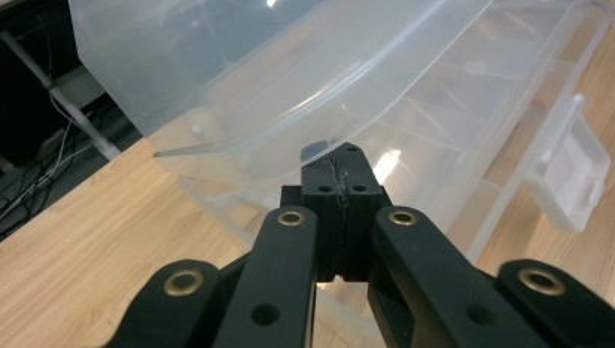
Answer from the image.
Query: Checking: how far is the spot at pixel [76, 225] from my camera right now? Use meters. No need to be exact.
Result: About 0.35 meters
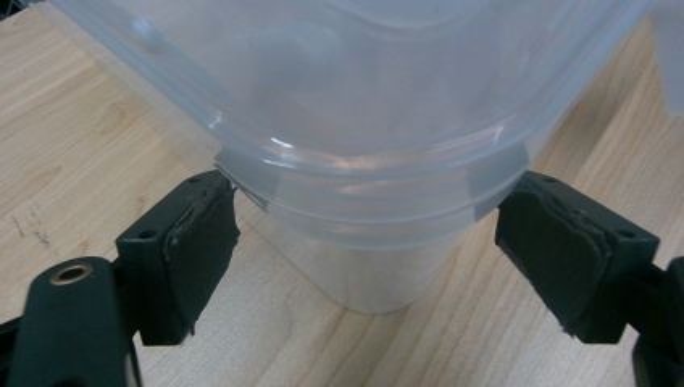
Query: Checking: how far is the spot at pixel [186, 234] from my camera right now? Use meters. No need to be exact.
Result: About 0.08 meters
